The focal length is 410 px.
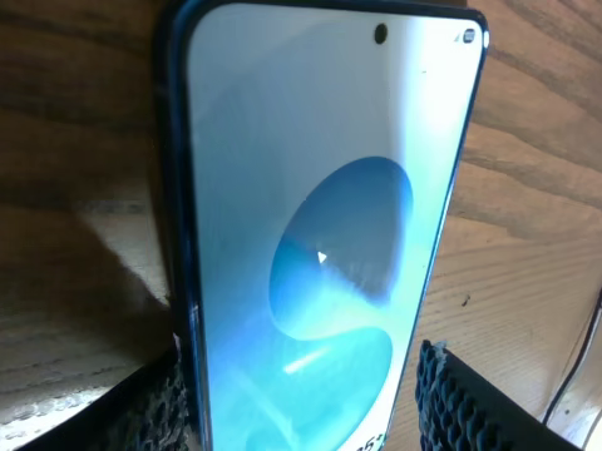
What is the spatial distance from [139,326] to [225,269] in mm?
24

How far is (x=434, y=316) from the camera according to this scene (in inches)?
5.93

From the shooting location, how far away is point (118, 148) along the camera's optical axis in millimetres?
68

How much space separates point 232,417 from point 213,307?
34 mm

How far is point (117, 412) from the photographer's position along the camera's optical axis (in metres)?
0.06

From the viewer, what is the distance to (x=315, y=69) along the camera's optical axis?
0.07 meters

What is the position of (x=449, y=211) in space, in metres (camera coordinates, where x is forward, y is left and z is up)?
(0.126, -0.046, 0.004)

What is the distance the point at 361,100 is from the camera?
0.08m

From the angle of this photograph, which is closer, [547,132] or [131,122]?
[131,122]

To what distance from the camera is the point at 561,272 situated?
7.90 inches

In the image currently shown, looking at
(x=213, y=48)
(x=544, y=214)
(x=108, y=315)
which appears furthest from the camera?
(x=544, y=214)

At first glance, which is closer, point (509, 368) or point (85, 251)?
point (85, 251)

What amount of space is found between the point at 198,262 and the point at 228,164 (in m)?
0.02

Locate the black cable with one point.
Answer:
[598, 307]

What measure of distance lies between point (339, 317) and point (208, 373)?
3.5 centimetres

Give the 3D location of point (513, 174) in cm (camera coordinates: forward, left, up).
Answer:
(13.7, -7.3, 1.7)

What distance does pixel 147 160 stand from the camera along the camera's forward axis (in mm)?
71

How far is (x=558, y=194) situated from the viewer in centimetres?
16.2
